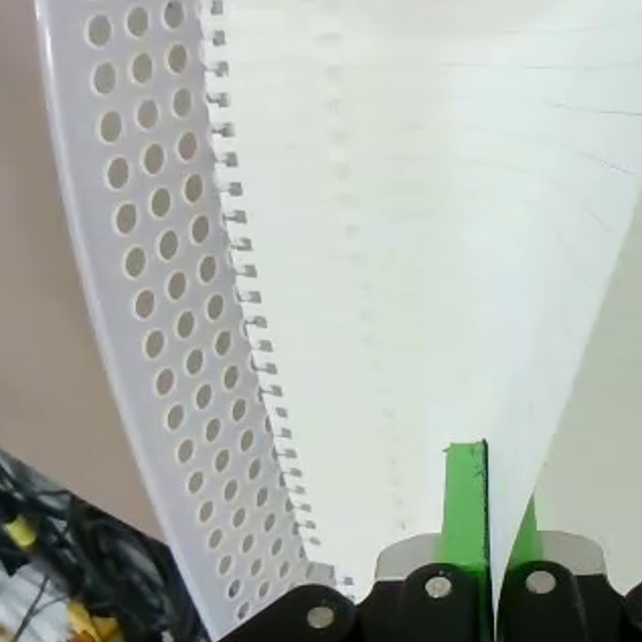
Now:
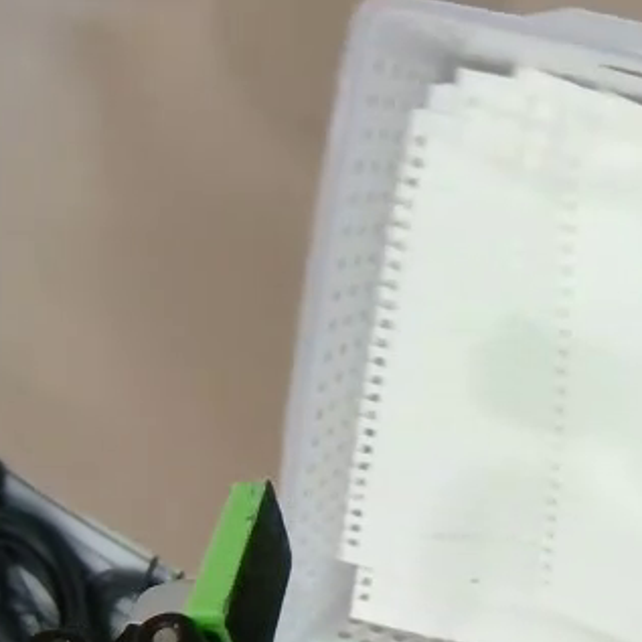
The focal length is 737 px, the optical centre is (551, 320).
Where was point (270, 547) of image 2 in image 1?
on the gripper
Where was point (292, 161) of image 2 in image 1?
hidden
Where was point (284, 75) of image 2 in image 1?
out of view
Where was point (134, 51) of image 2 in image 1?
out of view
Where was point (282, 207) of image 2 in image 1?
hidden
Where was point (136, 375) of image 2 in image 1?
[88, 362]
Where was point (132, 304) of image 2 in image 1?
[60, 286]
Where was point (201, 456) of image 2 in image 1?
hidden
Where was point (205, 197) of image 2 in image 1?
hidden
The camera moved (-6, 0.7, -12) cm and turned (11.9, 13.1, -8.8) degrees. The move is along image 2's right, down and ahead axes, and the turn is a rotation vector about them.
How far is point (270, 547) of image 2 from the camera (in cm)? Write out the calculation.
Match in image 1: it moves with the camera, so can't triangulate
Depth by eye ≈ 12.6 cm
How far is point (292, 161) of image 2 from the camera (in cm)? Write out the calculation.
Match in image 1: hidden, so can't triangulate
Depth by eye ≈ 31.5 cm
